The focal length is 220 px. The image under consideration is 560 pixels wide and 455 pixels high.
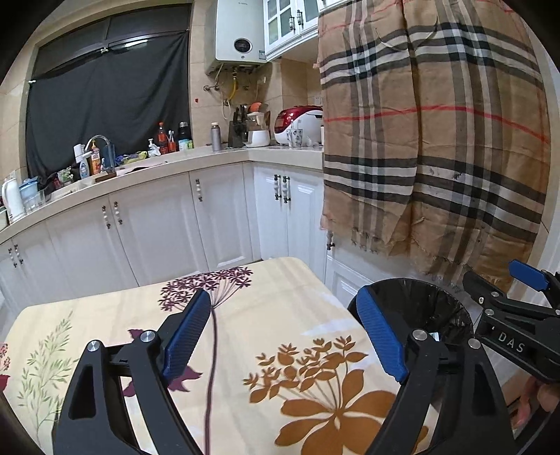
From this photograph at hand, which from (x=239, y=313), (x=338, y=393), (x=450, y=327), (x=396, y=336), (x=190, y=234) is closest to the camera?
(x=396, y=336)

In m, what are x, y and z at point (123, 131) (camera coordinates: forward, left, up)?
(1.085, 1.145, 0.743)

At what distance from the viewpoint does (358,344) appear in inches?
8.82

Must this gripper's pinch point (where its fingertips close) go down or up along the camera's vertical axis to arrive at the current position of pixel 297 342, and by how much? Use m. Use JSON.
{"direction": "down", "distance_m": 0.096}

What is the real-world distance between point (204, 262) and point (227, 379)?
107.1cm

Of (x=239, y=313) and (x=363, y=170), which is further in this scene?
(x=363, y=170)

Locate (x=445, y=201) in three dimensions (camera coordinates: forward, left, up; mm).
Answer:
(332, -320, 67)

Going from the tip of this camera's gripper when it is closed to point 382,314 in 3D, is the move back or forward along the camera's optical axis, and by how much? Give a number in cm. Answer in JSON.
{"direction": "back", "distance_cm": 4.4}

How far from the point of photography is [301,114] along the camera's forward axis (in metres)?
1.028

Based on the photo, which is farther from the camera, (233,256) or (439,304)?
(233,256)

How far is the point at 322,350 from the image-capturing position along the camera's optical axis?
22.3 centimetres

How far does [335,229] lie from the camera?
65.4 centimetres

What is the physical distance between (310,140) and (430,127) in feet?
2.437

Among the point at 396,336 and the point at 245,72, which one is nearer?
the point at 396,336

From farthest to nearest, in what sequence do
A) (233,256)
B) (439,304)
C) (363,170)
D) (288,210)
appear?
(233,256) > (288,210) > (363,170) > (439,304)

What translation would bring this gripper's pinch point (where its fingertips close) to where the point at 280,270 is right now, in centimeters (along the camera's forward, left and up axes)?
(24.4, 0.5, -2.8)

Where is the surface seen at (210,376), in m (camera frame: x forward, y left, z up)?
(0.193, 0.082, -0.159)

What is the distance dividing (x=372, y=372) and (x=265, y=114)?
1.440m

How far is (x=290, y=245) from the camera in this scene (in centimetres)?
102.3

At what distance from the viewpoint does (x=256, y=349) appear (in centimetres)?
23.1

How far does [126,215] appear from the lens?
838 millimetres

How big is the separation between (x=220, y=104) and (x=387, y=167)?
4.704 feet

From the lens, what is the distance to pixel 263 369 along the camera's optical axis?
0.205 meters

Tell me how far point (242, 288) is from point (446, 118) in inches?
19.34

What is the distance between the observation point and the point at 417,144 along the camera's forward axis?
351mm

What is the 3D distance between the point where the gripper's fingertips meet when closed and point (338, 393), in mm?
145

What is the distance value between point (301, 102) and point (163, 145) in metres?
1.044
